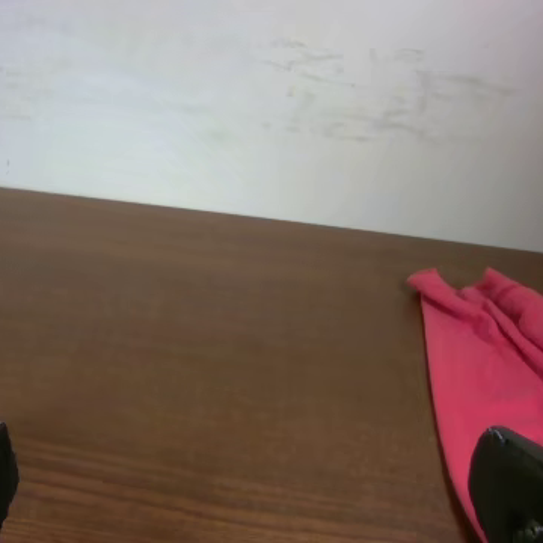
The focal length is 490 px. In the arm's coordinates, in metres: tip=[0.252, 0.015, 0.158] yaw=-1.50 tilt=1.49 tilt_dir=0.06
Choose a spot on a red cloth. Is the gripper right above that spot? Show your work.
Red cloth: pixel (527, 376)
Spot straight below the gripper: below the picture
Offset right in the picture ~ 0.231 m
Offset up in the picture ~ 0.220 m
Picture right, in the arm's axes = (cos(yaw), sin(yaw)) = (cos(-1.50), sin(-1.50)) = (0.071, -0.997)
Picture up, in the arm's axes = (-sin(yaw), cos(yaw)) = (0.997, 0.071)
Move = offset right * picture right + offset up * picture up = 0.231 * (0.071, -0.997) + 0.220 * (0.997, 0.071) = (0.236, -0.215) m
Goal = tip + move = (0.252, 0.015) + (0.236, -0.215) = (0.488, -0.200) m
Distance to move = sqrt(0.236**2 + (-0.215)**2) = 0.319 m
Lined up (within 0.02 m)? 0.319 >= 0.02, so no
